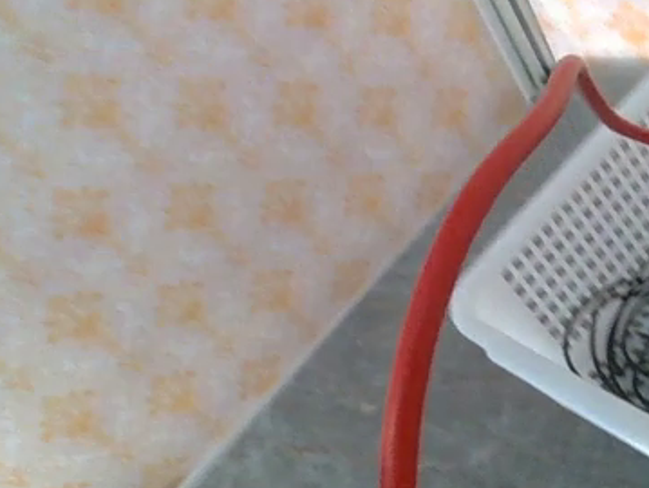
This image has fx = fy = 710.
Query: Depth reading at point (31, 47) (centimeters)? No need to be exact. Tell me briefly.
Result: Roughly 60cm.
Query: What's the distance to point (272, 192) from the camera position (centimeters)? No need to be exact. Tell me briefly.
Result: I'd say 72cm.
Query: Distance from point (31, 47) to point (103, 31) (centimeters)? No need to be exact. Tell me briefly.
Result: Around 6cm, point to point.
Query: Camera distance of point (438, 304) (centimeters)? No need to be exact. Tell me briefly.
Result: Maybe 7cm.
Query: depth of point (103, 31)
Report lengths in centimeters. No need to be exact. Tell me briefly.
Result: Depth: 62cm.
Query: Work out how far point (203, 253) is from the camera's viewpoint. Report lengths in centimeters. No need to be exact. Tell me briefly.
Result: It's 70cm away.
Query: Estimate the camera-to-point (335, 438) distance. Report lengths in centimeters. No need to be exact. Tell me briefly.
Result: 58cm from the camera.
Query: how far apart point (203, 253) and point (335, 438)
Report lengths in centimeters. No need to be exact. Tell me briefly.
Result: 23cm or so.
